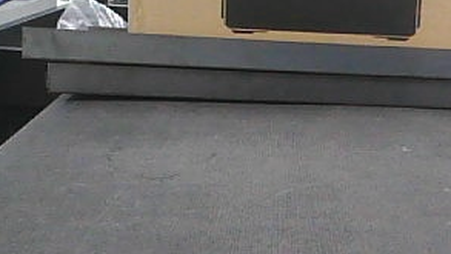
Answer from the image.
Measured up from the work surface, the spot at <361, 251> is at 0.0 cm.
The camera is 24.5 cm above the work surface.
